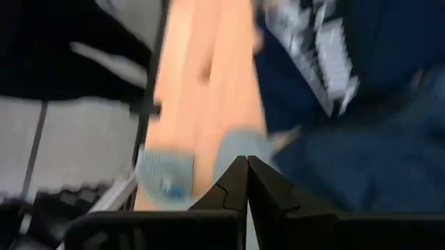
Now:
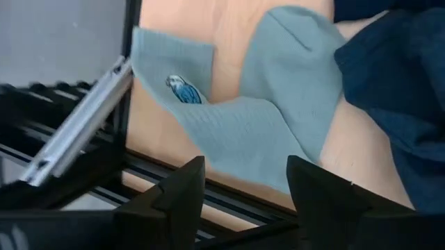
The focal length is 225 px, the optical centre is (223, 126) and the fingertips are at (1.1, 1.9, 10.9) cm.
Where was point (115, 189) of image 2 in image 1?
out of view
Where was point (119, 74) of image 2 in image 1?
[128, 180]
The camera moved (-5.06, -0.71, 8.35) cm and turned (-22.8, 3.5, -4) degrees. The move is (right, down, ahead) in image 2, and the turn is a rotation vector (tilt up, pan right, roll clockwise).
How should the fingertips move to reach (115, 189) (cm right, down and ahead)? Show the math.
In image 1: out of view, so can't triangulate
Depth by eye ≈ 29.8 cm
Right of the camera ≈ -14.4 cm
Down from the camera ≈ 8.5 cm
From the fingertips = (right, down, depth) - fingertips = (-14.4, 8.5, 29.8) - (1.1, 1.9, 10.9) = (-15.5, 6.6, 18.9) cm
Would closing now pinch that exact spot? no
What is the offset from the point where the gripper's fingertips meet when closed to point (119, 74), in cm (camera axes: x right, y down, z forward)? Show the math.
In image 1: (128, 180)
Lens distortion: small
Corrected for the turn = (128, 180) rotated by (22.8, -3.5, 4) degrees = (112, 82)
Shift in y = 82 - 74 = 8 px, too small to triangulate
Depth by eye ≈ 26.2 cm
Right of the camera ≈ -12.3 cm
Down from the camera ≈ -6.1 cm
From the fingertips = (right, down, depth) - fingertips = (-12.3, -6.1, 26.2) - (1.1, 1.9, 10.9) = (-13.4, -8.0, 15.3) cm
Would closing now pinch that exact spot? no
